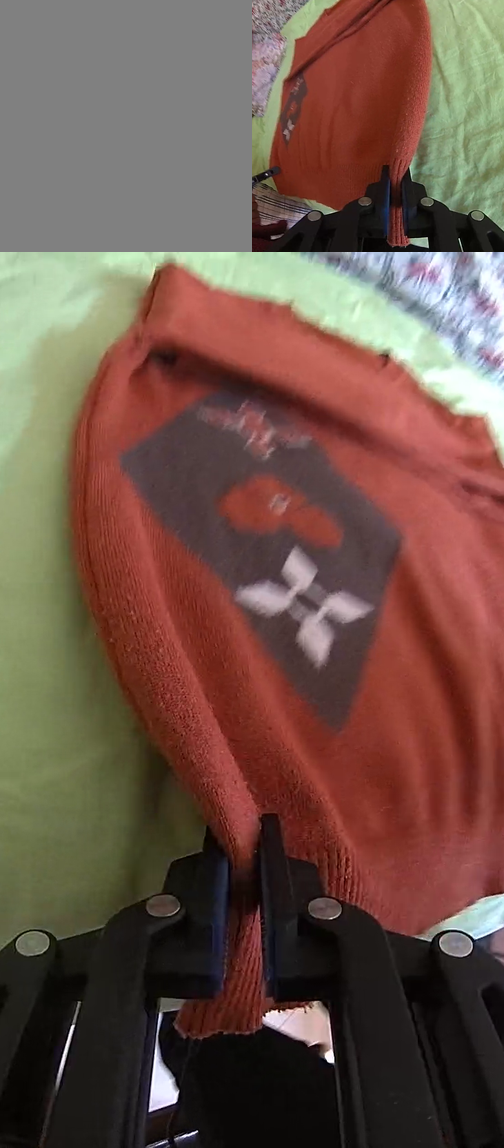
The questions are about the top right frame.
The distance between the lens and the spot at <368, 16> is two hundred forty-six millimetres.
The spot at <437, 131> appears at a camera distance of one hundred fifteen millimetres.
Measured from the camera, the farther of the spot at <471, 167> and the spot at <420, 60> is the spot at <420, 60>.
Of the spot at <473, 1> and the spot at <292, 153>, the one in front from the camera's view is the spot at <473, 1>.
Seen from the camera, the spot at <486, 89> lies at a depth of ninety-eight millimetres.
